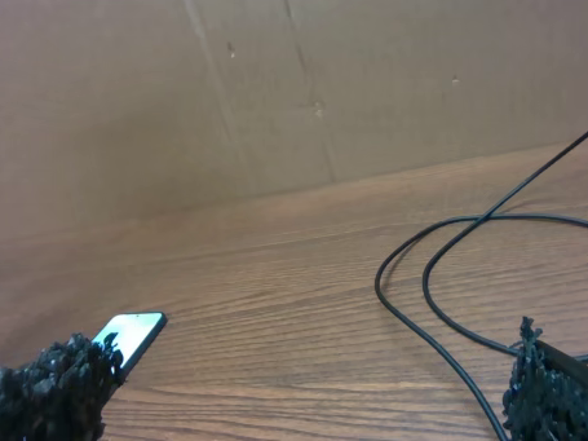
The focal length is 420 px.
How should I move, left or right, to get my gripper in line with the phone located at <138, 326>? Left.
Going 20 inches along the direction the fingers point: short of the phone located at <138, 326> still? No.
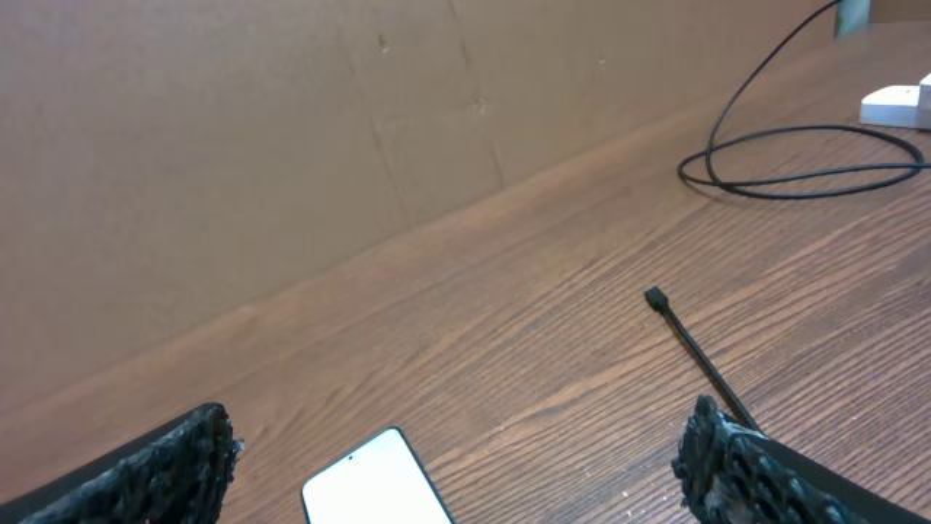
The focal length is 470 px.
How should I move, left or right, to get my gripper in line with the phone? Left.
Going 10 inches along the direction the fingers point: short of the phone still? No.
